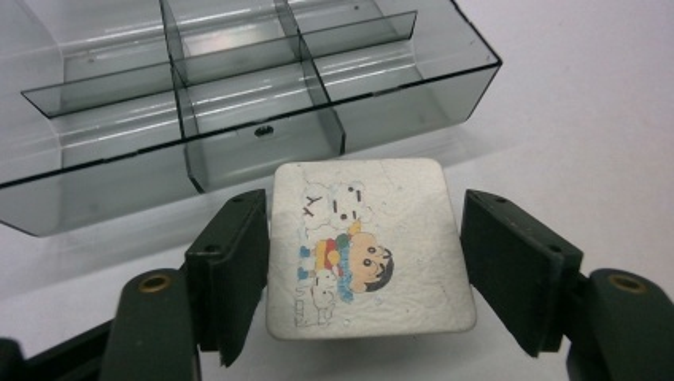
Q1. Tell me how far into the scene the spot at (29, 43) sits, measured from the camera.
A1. 15.6 centimeters, roughly.

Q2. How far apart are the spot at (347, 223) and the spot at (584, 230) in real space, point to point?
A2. It comes to 11.5 centimeters.

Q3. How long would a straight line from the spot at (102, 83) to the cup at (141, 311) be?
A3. This photo doesn't show any cup.

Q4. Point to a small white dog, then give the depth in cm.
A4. (323, 288), 8.4 centimeters

